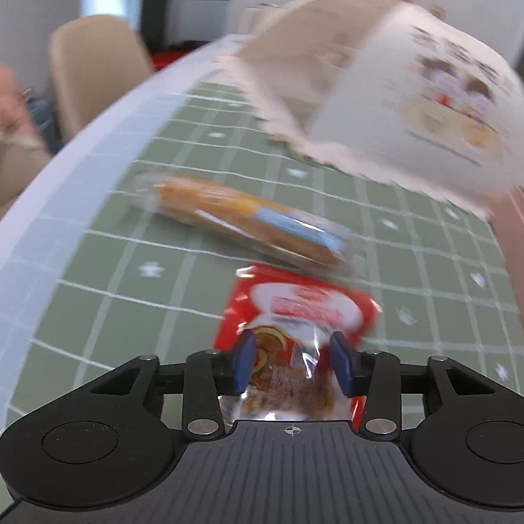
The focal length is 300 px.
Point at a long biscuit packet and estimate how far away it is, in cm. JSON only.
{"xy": [311, 242], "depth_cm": 20.9}
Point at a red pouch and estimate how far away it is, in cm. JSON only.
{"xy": [289, 326], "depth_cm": 15.2}
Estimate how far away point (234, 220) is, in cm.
21.3
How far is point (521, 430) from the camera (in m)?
0.05
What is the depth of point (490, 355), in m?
0.22
